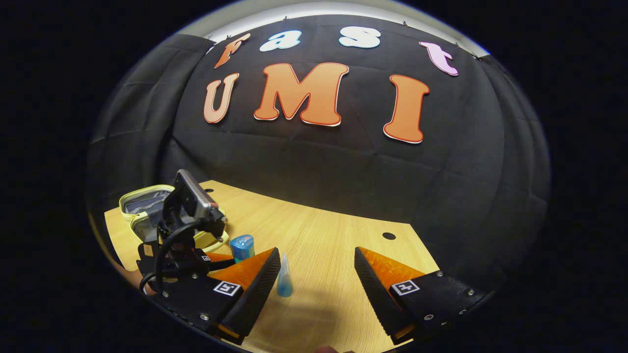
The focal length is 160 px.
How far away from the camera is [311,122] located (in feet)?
1.796

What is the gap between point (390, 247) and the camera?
1.555 ft

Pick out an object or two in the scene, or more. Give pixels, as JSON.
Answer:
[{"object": "bottle", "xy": [242, 247]}, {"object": "tube", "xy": [285, 285]}, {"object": "suitcase", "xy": [143, 206]}]

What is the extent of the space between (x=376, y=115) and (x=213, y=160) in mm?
788

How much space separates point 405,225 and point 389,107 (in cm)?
56.7

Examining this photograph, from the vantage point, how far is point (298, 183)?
2.248ft

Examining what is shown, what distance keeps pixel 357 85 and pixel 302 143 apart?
0.341m

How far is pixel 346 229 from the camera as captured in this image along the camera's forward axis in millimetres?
571

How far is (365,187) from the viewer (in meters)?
0.623

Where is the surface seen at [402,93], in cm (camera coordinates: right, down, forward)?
(32.9, -41.0, 42.4)

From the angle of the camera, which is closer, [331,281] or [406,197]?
[331,281]

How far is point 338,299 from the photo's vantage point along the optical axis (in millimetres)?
267

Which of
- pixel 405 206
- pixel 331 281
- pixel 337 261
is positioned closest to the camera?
pixel 331 281

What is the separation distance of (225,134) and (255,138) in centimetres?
18.7

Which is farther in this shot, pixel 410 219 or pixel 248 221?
pixel 410 219

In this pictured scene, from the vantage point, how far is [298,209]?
2.207ft

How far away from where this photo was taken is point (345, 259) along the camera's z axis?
40.8cm

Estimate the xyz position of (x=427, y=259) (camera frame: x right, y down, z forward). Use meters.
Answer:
(0.394, 0.263, 0.402)
